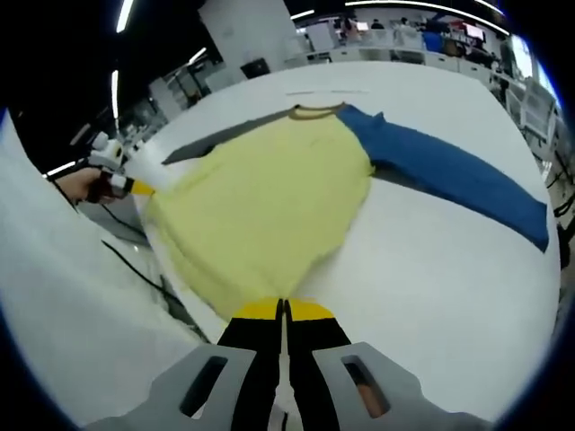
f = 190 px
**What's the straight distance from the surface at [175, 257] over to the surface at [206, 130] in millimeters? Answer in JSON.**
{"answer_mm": 531}

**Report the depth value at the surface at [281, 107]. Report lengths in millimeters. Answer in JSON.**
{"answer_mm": 466}

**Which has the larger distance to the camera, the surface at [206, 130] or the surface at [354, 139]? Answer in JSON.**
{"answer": "surface at [206, 130]"}

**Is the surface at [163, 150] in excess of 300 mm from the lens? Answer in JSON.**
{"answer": true}

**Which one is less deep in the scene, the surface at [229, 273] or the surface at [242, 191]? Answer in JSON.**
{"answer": "surface at [229, 273]"}

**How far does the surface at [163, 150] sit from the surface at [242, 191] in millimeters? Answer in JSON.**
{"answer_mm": 735}

